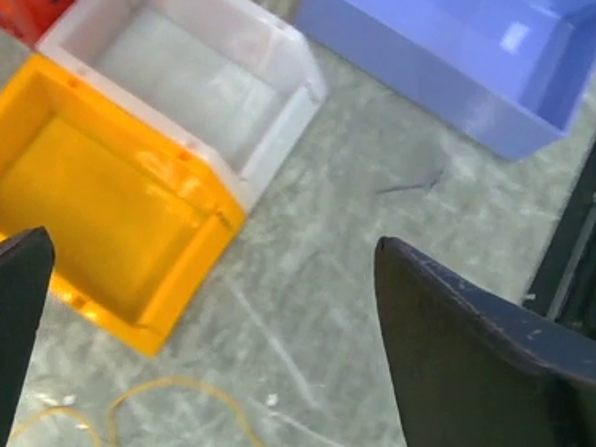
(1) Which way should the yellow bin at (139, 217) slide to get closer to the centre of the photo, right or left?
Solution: right
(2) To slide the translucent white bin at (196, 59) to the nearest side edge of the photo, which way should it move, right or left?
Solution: left
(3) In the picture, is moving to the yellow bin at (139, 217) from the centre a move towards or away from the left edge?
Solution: towards
